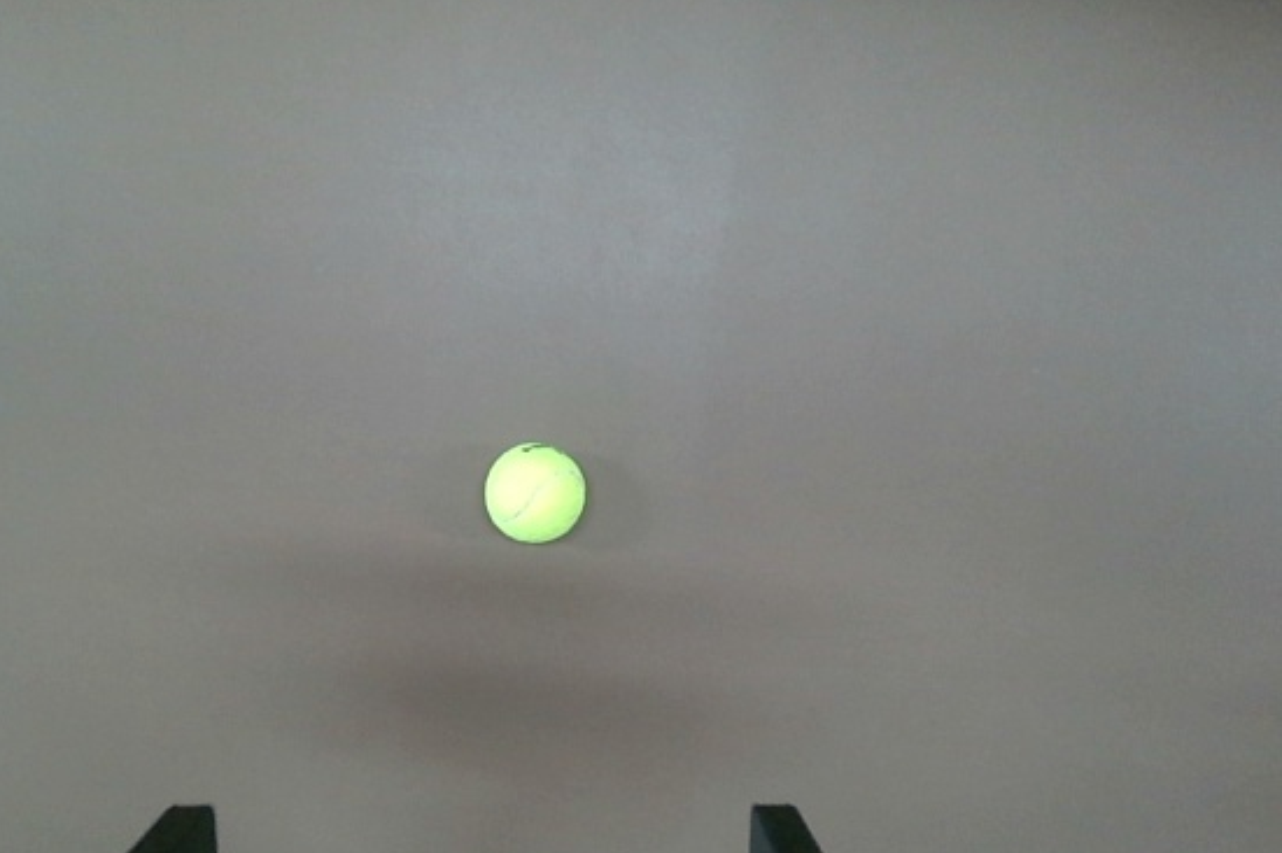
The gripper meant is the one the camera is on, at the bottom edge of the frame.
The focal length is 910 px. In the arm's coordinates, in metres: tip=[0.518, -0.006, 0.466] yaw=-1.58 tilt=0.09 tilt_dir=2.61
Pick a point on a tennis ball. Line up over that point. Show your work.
Tennis ball: pixel (532, 485)
Where the gripper would land: (558, 463)
Error right in the picture ≈ -0.016 m
Error up in the picture ≈ -0.013 m
Picture right, in the arm's axes = (cos(yaw), sin(yaw)) = (cos(-1.58), sin(-1.58)) = (-0.009, -1.000)
Picture up, in the arm's axes = (-sin(yaw), cos(yaw)) = (1.000, -0.009)
Move = error right × picture right + error up × picture up = -0.016 × (-0.009, -1.000) + (-0.013) × (1.000, -0.009) = (-0.013, 0.016) m
Target = tip + move = (0.518, -0.006) + (-0.013, 0.016) = (0.505, 0.010) m
Distance to move = √((-0.013)² + 0.016²) = 0.021 m
Lined up already (within 0.02 m)? 0.021 ≥ 0.02, so no
